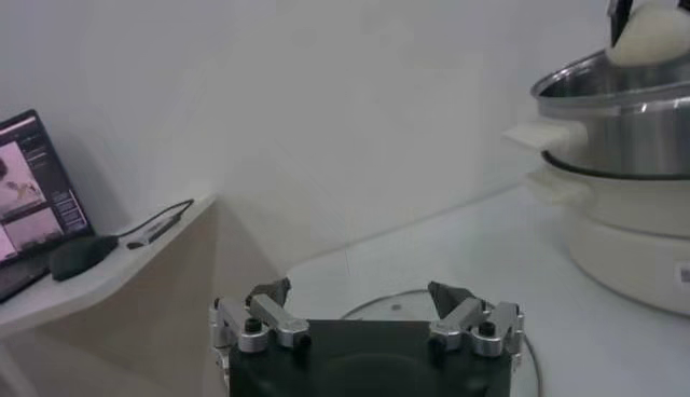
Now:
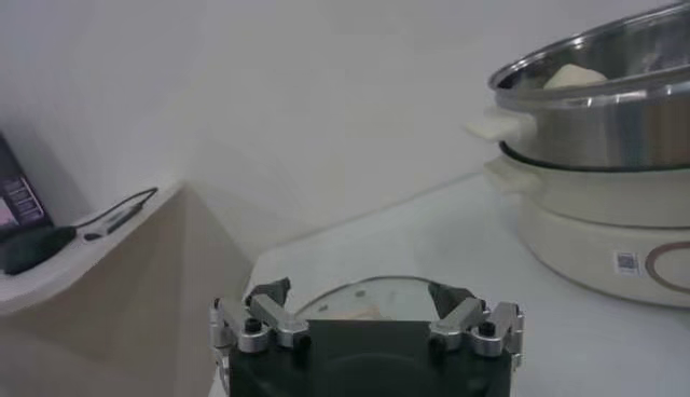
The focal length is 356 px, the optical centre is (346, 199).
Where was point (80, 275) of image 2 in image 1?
[124, 282]
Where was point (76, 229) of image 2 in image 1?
[118, 238]
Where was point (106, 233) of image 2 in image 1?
[147, 242]
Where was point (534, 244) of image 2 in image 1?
[579, 257]
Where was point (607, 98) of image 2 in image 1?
[664, 103]
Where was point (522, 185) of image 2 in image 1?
[569, 195]
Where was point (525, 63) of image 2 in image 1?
[568, 72]
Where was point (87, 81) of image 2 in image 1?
[132, 98]
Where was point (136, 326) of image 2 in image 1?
[167, 336]
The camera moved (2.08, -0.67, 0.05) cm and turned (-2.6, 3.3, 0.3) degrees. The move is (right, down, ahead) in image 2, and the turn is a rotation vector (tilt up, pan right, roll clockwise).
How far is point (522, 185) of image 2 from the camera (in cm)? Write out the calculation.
Same point in image 1: (569, 195)
Lens distortion: small
Without the rotation = (569, 195) rotated by (2.6, -3.3, -0.3) degrees = (542, 178)
Disparity in x = 542 - 522 = 20 px
Pixels from centre = 542 - 346 = 196 px
Depth = (focal length * move right - pixels from centre * move ahead) / disparity = (356 * 2.08 - 196 * 0.05) / 20 = (740.48 - 9.8) / 20 = 730.68 / 20 = 36.5 cm
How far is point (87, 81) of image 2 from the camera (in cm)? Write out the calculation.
Same point in image 1: (132, 98)
Lens distortion: small
Without the rotation = (132, 98) rotated by (2.6, -3.3, -0.3) degrees = (99, 77)
Disparity in x = 99 - 87 = 12 px
Pixels from centre = 99 - 346 = -247 px
Depth = (focal length * move right - pixels from centre * move ahead) / disparity = (356 * 2.08 - (-247) * 0.05) / 12 = (740.48 - (-12.35)) / 12 = 752.83 / 12 = 62.7 cm
